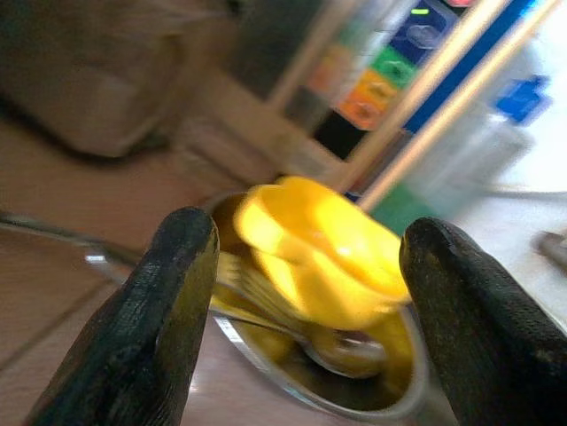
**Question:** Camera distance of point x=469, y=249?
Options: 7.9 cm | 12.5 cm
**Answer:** 7.9 cm

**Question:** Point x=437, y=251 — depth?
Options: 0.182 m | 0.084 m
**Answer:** 0.084 m

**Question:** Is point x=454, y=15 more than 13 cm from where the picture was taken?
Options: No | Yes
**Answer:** Yes

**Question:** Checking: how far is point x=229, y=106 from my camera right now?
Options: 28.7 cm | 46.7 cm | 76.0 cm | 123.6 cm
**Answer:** 28.7 cm

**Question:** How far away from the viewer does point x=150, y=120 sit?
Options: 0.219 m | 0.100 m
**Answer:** 0.219 m

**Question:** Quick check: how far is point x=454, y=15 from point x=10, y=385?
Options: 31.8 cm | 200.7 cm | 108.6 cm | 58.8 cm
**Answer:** 31.8 cm

